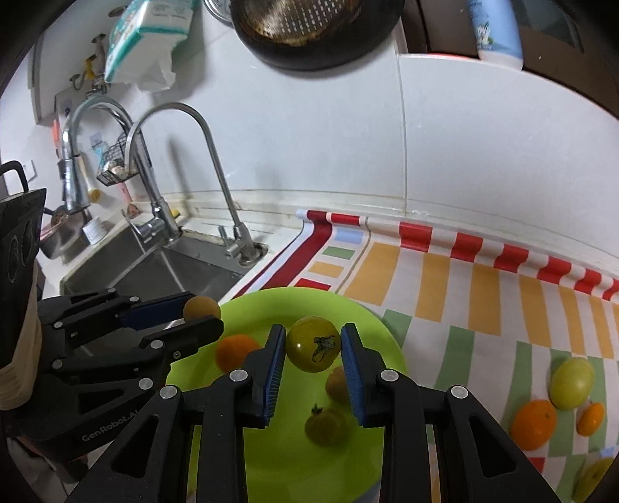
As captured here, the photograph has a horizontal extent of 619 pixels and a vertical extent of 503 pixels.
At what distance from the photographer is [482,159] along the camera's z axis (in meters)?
0.199

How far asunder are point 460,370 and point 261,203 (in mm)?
383

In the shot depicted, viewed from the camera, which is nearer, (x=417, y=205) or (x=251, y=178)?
(x=417, y=205)

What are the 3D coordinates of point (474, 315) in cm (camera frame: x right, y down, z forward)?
(16.6, 5.1, 20.0)

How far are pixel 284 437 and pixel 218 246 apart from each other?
359 mm

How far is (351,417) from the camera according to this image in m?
0.147

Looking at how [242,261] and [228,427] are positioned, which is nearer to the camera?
[228,427]

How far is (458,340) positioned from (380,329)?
80 mm

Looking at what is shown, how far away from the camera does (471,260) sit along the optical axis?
0.258m

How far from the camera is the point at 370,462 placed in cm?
11.1

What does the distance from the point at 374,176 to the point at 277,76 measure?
0.645 ft

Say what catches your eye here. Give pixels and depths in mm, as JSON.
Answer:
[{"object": "green tomato", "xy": [312, 349], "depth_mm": 110}, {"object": "striped mat", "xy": [464, 279], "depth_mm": 241}]

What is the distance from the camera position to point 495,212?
22.5 cm

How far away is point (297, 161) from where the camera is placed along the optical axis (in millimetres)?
330

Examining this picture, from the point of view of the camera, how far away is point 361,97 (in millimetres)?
226

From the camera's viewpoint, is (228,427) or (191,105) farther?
(191,105)

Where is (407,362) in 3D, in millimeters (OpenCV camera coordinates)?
(81, 83, 182)

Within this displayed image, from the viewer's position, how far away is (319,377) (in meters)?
0.182
